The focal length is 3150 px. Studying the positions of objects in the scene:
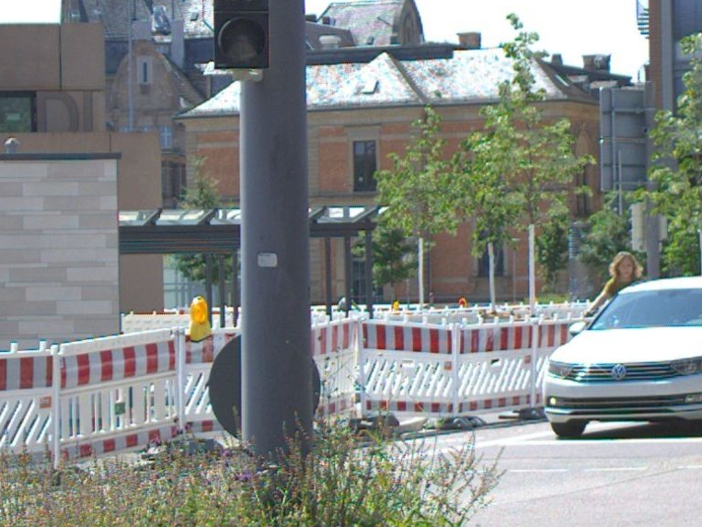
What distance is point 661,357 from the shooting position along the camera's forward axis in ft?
95.4

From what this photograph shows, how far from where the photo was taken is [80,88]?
234 feet

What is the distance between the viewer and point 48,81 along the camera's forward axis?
71296 mm

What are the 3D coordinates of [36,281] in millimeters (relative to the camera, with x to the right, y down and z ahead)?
(-3344, 190, 33392)

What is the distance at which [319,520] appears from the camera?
1477 cm

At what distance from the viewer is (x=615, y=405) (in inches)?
1146

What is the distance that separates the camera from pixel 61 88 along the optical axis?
71634mm

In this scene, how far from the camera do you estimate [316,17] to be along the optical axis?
1518 cm

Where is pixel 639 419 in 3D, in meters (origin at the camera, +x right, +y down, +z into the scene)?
(2.65, 1.42, 29.01)

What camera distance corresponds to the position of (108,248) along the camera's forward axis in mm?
33546

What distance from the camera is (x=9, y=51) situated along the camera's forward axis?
7114 centimetres

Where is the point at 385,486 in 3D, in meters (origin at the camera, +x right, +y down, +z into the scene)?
(0.17, 1.06, 15.09)
